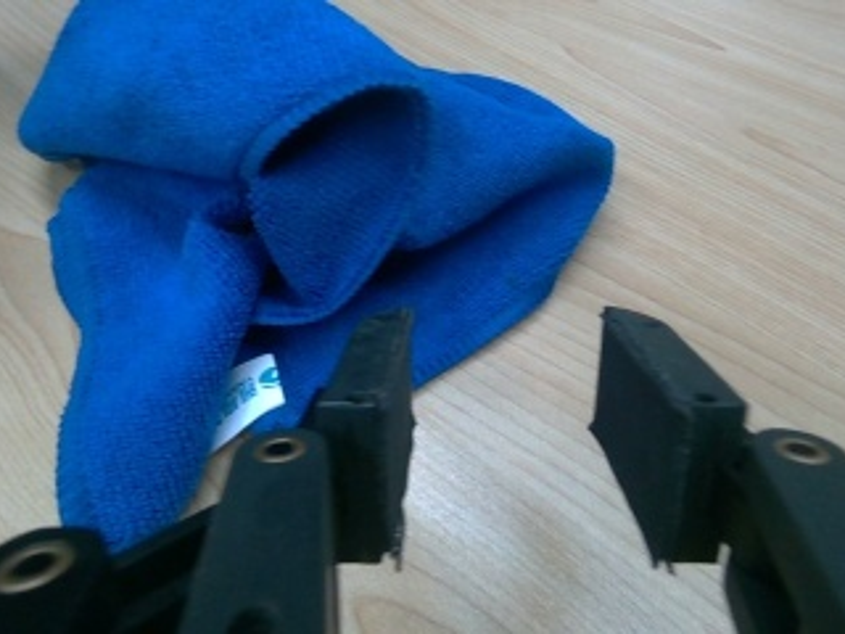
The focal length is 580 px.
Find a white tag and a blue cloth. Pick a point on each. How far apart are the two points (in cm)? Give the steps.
White tag: at (252, 394), depth ≈ 15.2 cm
Blue cloth: at (326, 183), depth ≈ 14.4 cm
Gap across the image ≈ 5.8 cm
Depth gap = 15.2 - 14.4 = 0.8 cm
Distance = √(gap across the image² + depth gap²) = √(5.8² + 0.8²) = 5.9 cm
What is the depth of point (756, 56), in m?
0.267
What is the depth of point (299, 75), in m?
0.135
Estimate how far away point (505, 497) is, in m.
0.145
